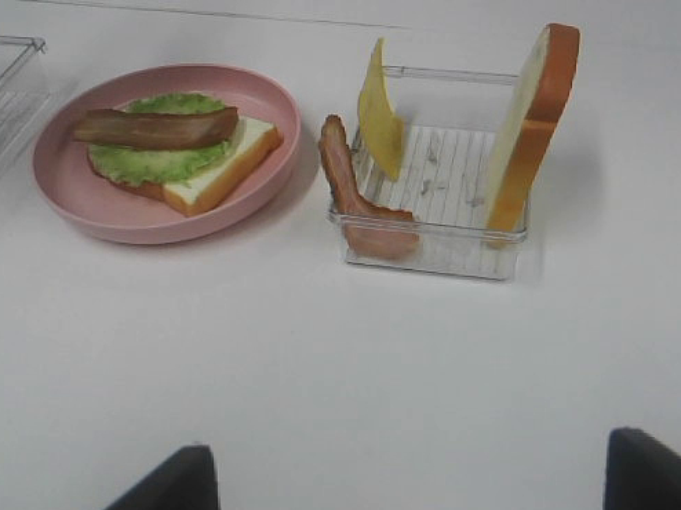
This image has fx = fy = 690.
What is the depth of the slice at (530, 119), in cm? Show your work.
Actual size ≈ 13.1 cm
Edge pixels: (491, 227), (565, 27)
Apparent size = sqrt((565 - 491)^2 + (227 - 27)^2) = 213 px
Depth = focal length * actual size / apparent size = 690 * 13.1 / 213 = 42.4 cm
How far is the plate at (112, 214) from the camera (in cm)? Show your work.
Actual size ≈ 19.9 cm
Edge pixels: (33, 154), (297, 154)
Apparent size = 297 - 33 = 264 px
Depth = focal length * actual size / apparent size = 690 * 19.9 / 264 = 52.0 cm
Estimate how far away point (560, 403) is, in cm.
41.3
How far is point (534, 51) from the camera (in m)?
0.466
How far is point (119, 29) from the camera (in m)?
0.699
